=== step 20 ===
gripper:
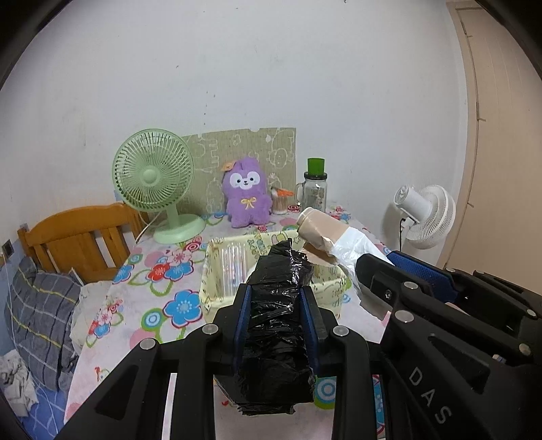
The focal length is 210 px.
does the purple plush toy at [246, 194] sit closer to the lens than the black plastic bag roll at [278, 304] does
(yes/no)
No

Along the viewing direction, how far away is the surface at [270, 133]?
Around 63.1 centimeters.

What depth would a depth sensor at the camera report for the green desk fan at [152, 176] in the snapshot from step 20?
Its depth is about 40.8 centimeters.

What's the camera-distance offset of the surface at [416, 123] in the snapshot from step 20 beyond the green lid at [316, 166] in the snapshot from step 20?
Depth difference is 10.3 centimeters.

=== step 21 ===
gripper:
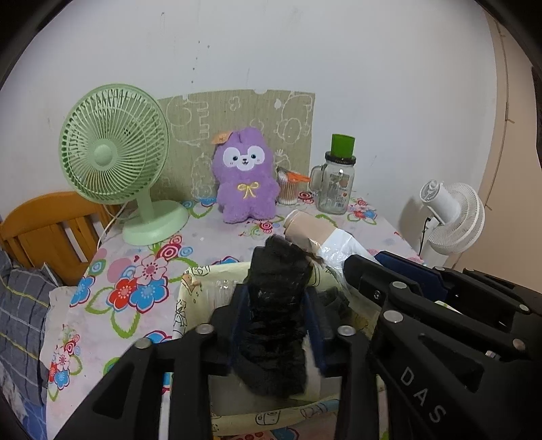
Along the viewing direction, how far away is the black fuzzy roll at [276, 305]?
About 10.8 centimeters.

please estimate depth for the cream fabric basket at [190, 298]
Roughly 18.5 centimeters.

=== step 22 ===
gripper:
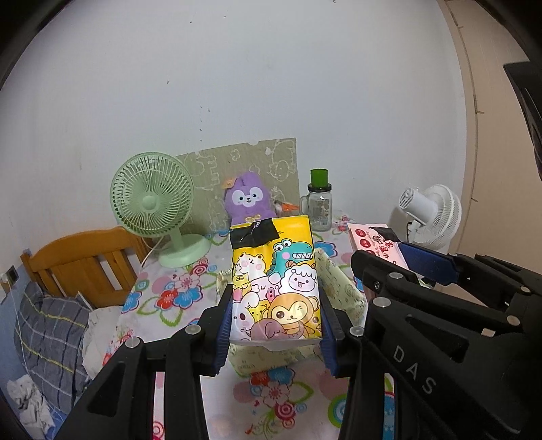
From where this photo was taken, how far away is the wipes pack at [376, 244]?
13.8 centimeters, roughly.

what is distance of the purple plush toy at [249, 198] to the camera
59.6 centimeters.

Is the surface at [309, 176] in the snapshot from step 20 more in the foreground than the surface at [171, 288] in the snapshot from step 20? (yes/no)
No

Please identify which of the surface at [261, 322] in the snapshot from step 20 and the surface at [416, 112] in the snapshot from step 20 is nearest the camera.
Should be the surface at [261, 322] in the snapshot from step 20.

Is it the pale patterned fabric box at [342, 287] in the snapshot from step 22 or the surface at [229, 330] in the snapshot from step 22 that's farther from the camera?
The pale patterned fabric box at [342, 287] in the snapshot from step 22, by depth.

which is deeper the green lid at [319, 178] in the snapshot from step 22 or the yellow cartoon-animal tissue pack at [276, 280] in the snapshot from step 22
The farther one is the green lid.

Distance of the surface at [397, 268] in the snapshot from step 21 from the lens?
Somewhere near 11.4 centimeters.

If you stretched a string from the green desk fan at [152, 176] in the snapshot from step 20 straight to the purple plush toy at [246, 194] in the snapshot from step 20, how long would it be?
It's about 27.3 centimeters.

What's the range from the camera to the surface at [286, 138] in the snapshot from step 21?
It's roughly 49.6 centimeters from the lens.

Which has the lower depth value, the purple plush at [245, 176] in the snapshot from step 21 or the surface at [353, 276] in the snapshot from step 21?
The surface at [353, 276] in the snapshot from step 21, by the look of it.

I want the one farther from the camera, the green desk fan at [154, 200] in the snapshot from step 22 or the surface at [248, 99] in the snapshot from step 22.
The surface at [248, 99] in the snapshot from step 22.

